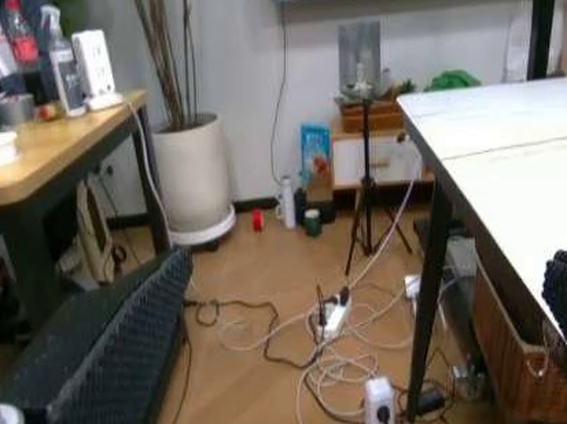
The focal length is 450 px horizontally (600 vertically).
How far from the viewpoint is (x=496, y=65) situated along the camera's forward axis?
253.3 centimetres

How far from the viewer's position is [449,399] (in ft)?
4.465

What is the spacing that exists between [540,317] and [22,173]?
0.940 metres

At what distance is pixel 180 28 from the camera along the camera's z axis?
99.47 inches

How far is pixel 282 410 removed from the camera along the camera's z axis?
1.444 metres

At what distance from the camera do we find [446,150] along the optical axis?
0.627 metres

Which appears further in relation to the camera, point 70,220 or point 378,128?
point 378,128

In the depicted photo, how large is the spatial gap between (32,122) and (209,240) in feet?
3.625

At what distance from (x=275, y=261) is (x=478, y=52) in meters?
1.478

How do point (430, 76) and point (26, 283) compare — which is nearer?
point (26, 283)

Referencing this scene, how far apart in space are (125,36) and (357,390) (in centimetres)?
198.1

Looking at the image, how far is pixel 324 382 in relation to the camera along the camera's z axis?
1524 mm

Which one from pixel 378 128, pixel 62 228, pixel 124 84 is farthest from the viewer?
pixel 124 84

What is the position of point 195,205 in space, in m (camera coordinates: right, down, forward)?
(-0.434, -0.023, 2.354)

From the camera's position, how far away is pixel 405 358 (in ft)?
5.089

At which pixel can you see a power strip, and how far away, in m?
(379, 413), 1.198 m

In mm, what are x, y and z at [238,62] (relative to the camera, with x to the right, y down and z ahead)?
(-239, -627, 2613)

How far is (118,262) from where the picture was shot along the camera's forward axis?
230.6 centimetres
